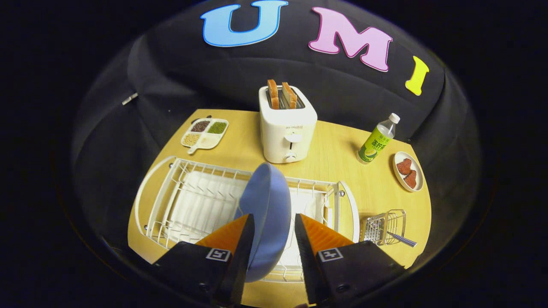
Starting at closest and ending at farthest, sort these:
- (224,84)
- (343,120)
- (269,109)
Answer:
(269,109) → (224,84) → (343,120)

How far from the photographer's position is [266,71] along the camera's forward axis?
41.7cm

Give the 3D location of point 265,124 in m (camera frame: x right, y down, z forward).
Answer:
(-0.025, -0.083, 0.283)

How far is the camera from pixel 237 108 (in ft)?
1.918

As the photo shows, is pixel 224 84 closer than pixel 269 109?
No

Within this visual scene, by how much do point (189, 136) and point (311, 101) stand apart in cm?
48.8

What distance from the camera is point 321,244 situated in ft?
0.266

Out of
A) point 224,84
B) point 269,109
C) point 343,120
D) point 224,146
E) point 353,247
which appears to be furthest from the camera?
point 343,120

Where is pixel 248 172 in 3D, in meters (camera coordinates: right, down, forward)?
(-0.060, 0.030, 0.277)

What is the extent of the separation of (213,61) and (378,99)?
0.708m

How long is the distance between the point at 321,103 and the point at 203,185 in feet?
1.797

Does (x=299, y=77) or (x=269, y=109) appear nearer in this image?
(x=269, y=109)

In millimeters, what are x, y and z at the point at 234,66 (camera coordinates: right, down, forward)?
(-161, -401, 393)

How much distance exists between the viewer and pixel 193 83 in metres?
0.447

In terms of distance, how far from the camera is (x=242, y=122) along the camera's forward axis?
488 mm

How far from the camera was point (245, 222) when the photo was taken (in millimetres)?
118

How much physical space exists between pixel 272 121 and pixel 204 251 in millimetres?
261

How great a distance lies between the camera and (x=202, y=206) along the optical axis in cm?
28.2

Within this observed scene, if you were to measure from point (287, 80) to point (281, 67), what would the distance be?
0.068 meters

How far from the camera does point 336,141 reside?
456 millimetres

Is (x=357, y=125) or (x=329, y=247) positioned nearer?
(x=329, y=247)

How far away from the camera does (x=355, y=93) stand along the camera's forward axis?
451 millimetres

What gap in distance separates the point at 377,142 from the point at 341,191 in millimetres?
213
